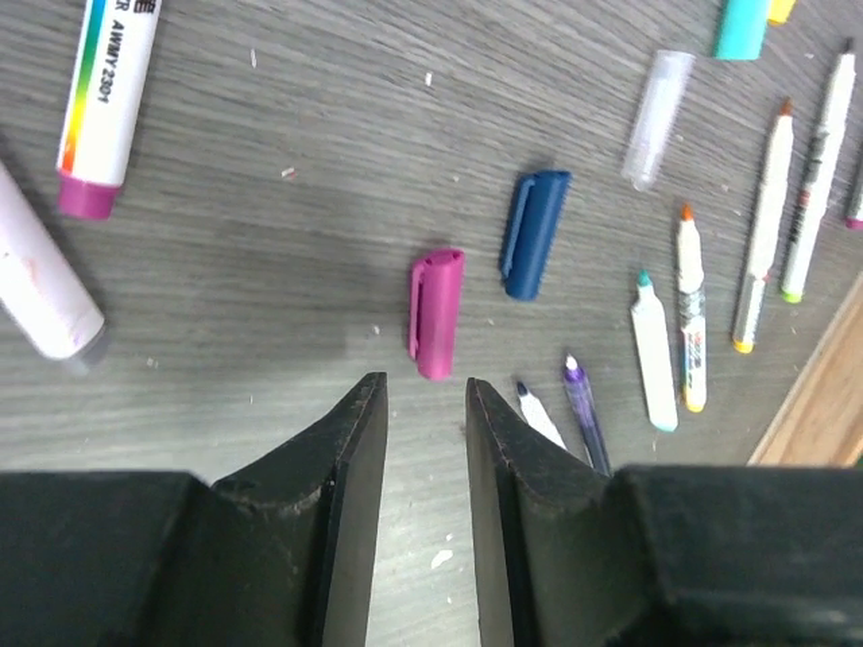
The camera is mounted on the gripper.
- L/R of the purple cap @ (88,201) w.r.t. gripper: Left.
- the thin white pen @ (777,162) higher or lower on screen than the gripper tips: Higher.
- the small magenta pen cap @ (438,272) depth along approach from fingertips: 24 millimeters.
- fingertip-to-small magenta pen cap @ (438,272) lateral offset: Right by 4 millimeters.
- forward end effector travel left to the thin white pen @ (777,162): 112 millimeters.
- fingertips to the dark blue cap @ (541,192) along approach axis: 48 millimeters.
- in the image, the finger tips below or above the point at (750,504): Above.
